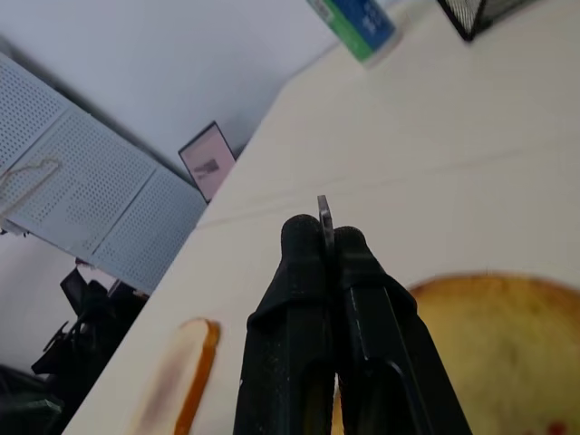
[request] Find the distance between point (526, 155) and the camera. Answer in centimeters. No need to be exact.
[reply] Roughly 19 centimeters
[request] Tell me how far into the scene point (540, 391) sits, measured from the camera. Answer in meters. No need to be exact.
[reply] Roughly 0.11 meters
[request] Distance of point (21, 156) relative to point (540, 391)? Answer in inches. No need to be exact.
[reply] Roughly 58 inches
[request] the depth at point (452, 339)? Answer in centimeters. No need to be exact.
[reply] Roughly 13 centimeters
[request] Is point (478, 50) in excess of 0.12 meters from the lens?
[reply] Yes
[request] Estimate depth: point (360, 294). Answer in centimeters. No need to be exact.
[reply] Roughly 7 centimeters
